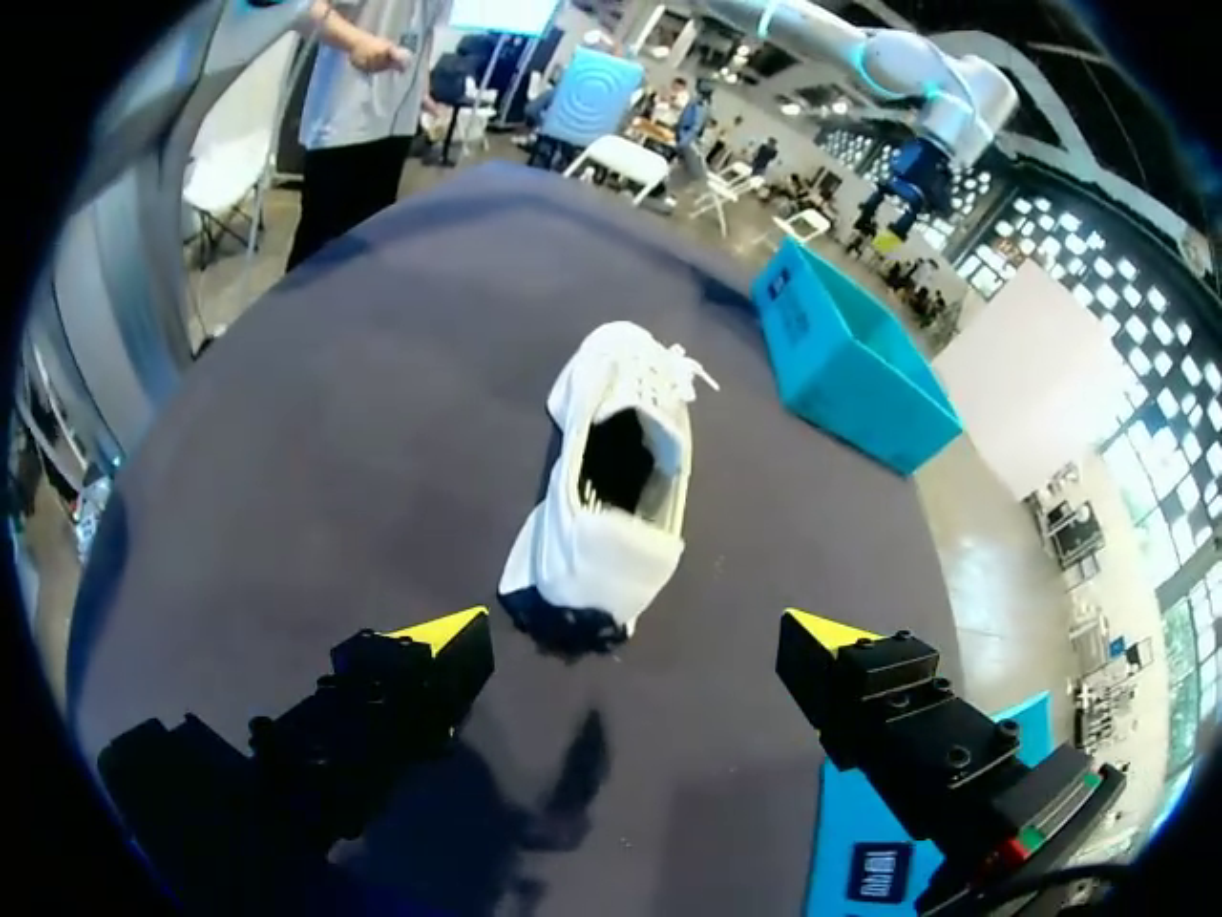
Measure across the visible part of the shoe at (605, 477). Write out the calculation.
Actual span ≈ 7.8 cm
Edges: (554, 464), (685, 498)
Span in pixels = sqrt((685 - 554)^2 + (498 - 464)^2) = 135 px
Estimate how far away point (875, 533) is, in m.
0.45
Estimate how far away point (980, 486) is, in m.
3.39
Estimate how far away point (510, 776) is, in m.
0.17
